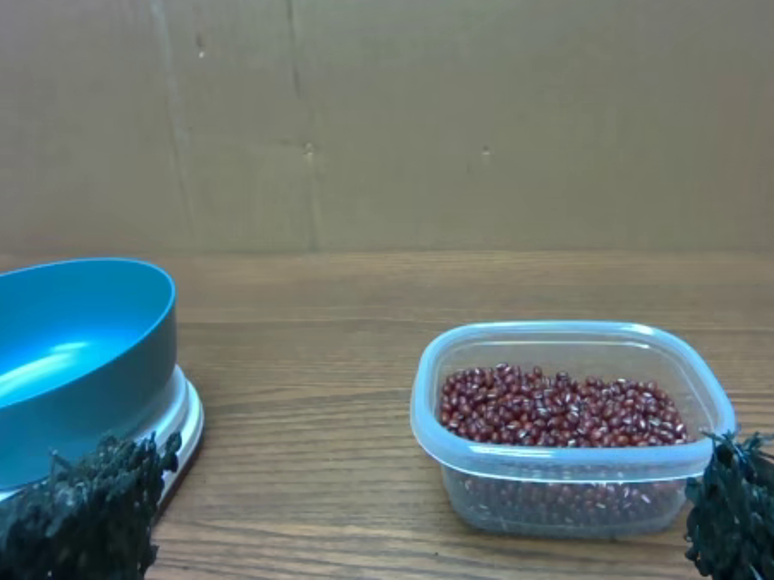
### Which object has the larger distance to the gripper's fingertips, the beans seen at (560, 407) or the bowl seen at (30, 374)?
the bowl

### Based on the photo, which is closer to the gripper's fingertips: the scale seen at (184, 429) or the tub seen at (577, 484)?
the tub

